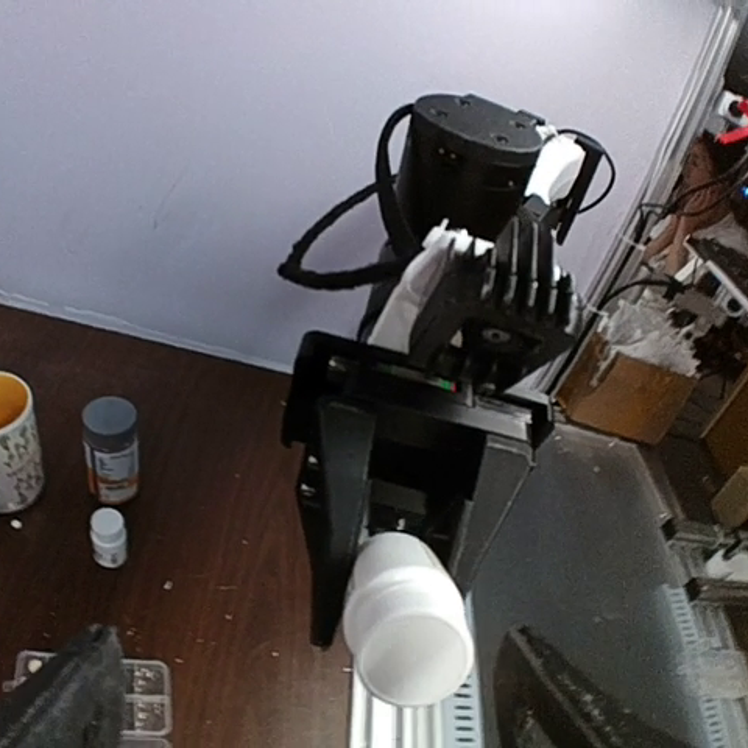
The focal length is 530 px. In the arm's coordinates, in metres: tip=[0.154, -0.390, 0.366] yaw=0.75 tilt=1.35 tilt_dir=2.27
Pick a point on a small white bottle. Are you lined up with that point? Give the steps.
Small white bottle: at (108, 538)
Where the gripper would land if lowered vertically: below the image
Error right in the image ~ -0.115 m
Error up in the image ~ 0.217 m
Image right, in the arm's axes = (cos(yaw), sin(yaw)) = (cos(0.75), sin(0.75)) = (0.732, 0.682)
Image up, in the arm's axes = (-sin(yaw), cos(yaw)) = (-0.682, 0.732)
Move = error right * image right + error up * image up = -0.115 * (0.732, 0.682) + 0.217 * (-0.682, 0.732) = (-0.232, 0.080) m
Target = tip + move = (0.154, -0.390) + (-0.232, 0.080) = (-0.078, -0.310) m
Distance to move = sqrt((-0.232)**2 + 0.080**2) = 0.245 m
Lined up (within 0.02 m)? 0.245 >= 0.02, so no
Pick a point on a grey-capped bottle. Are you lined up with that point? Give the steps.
Grey-capped bottle: at (108, 449)
Where the gripper would land if lowered vertically: below the image
Error right in the image ~ -0.133 m
Error up in the image ~ 0.286 m
Image right, in the arm's axes = (cos(yaw), sin(yaw)) = (cos(0.75), sin(0.75)) = (0.732, 0.682)
Image up, in the arm's axes = (-sin(yaw), cos(yaw)) = (-0.682, 0.732)
Move = error right * image right + error up * image up = -0.133 * (0.732, 0.682) + 0.286 * (-0.682, 0.732) = (-0.292, 0.119) m
Target = tip + move = (0.154, -0.390) + (-0.292, 0.119) = (-0.138, -0.271) m
Distance to move = sqrt((-0.292)**2 + 0.119**2) = 0.315 m
Lined up (within 0.02 m)? 0.315 >= 0.02, so no
